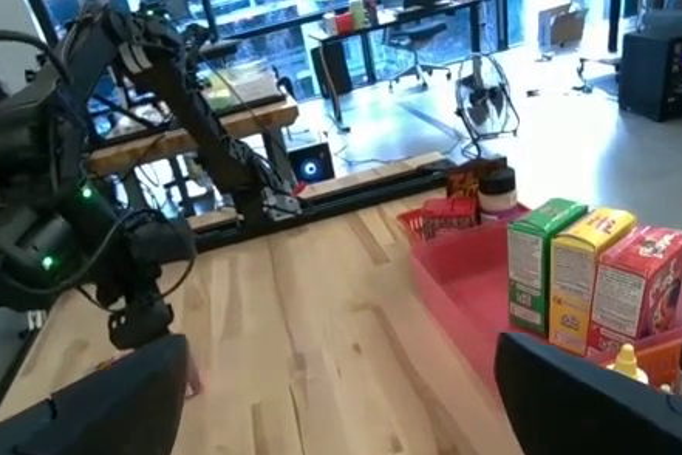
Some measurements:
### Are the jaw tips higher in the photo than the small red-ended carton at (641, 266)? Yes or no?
No.

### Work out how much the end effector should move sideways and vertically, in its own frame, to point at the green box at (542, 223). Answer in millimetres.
In the tool frame, pointing the fingers straight at the green box at (542, 223) calls for a shift of 210 mm to the right and 66 mm down.

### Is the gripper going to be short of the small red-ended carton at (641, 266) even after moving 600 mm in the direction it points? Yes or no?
no

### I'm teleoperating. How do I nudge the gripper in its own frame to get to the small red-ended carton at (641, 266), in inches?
You'd move 9.8 in to the right, 3.0 in down and 10.6 in forward.

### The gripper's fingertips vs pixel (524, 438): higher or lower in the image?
In the image, the gripper's fingertips appear higher than pixel (524, 438).

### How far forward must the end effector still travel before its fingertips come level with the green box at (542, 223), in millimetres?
362 mm from the fingertips.

